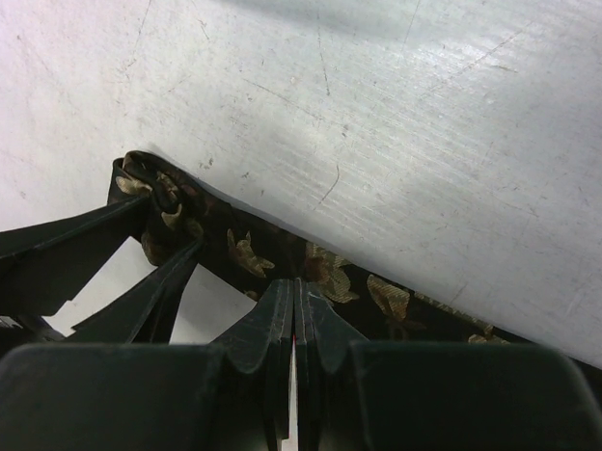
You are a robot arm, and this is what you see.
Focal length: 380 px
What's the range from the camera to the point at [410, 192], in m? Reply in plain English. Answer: In camera coordinates, the point at [410, 192] has a depth of 0.149m.
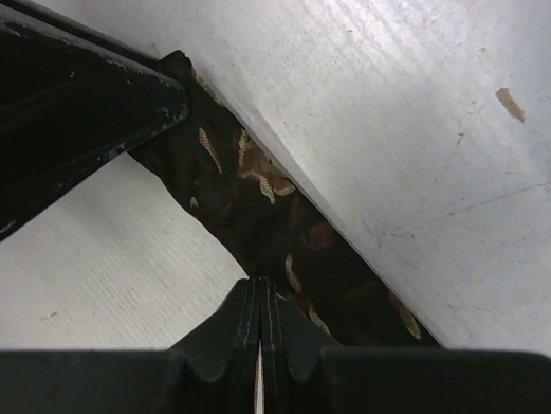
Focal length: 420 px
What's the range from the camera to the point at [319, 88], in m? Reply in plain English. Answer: In camera coordinates, the point at [319, 88] has a depth of 0.144m.
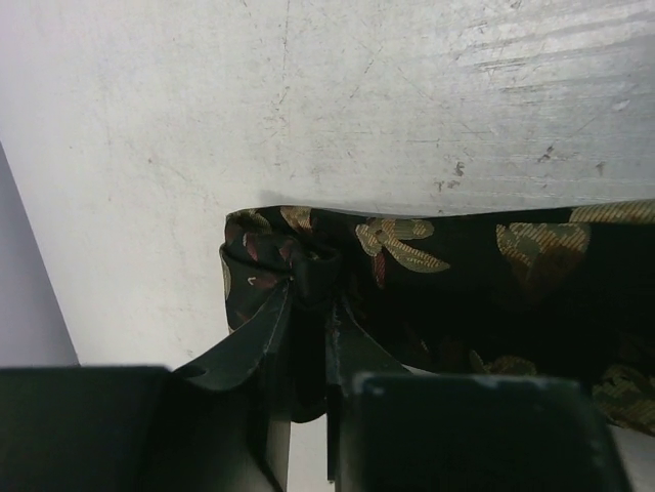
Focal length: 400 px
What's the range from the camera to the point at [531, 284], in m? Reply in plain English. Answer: In camera coordinates, the point at [531, 284] has a depth of 0.103m.
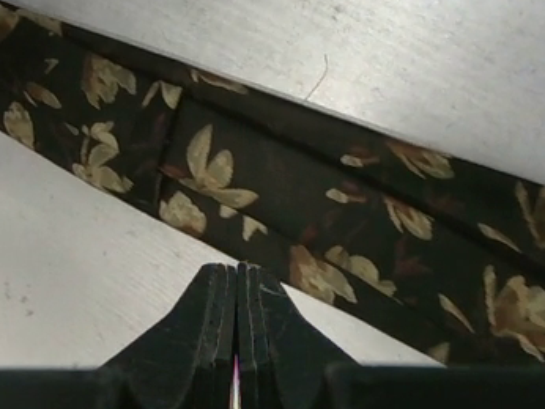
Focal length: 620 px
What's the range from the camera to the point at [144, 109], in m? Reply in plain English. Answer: In camera coordinates, the point at [144, 109] has a depth of 0.245m.
